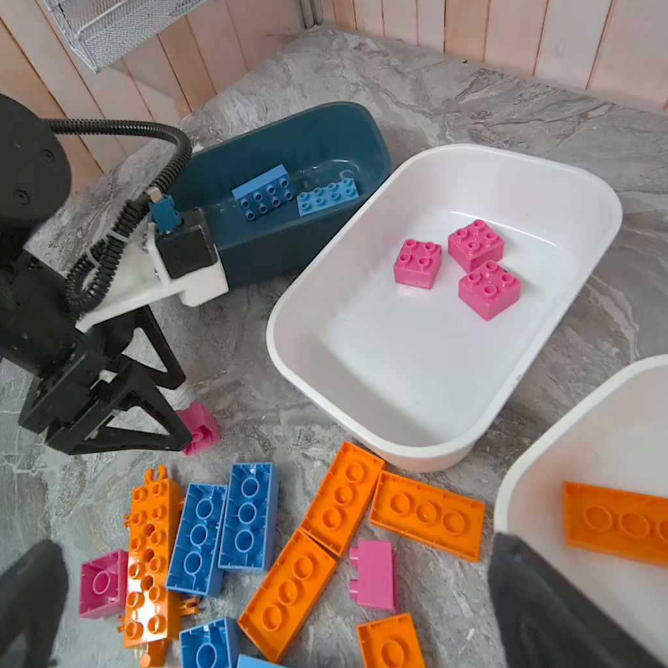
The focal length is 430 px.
to get centred horizontally in the frame, the orange lego at [658, 531] needs to go left.
toward the white rounded plastic tub at [387, 350], the camera-relative depth direction for the pink lego at [374, 590]: farther
Increasing the gripper's distance from the white rounded plastic tub at [387, 350] requires a lateral move to the left.
